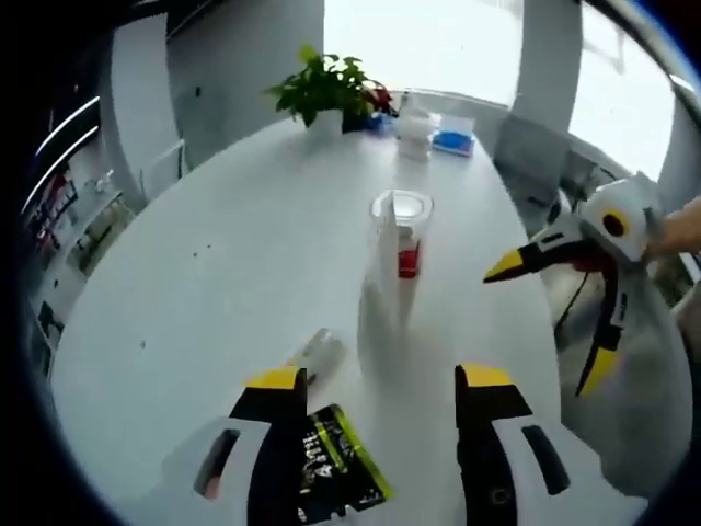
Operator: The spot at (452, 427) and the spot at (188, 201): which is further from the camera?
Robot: The spot at (188, 201).
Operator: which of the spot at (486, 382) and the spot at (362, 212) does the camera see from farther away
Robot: The spot at (362, 212).
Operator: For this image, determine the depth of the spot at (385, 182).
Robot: Approximately 51.3 cm.
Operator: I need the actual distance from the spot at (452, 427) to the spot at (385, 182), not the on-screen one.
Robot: Approximately 49.2 cm.
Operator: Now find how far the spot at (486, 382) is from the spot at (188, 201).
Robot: Approximately 77.8 cm.
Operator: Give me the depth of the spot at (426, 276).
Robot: Approximately 32.2 cm.
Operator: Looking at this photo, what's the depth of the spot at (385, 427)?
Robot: Approximately 19.0 cm.
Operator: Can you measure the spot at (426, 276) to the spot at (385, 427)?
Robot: Approximately 20.7 cm.
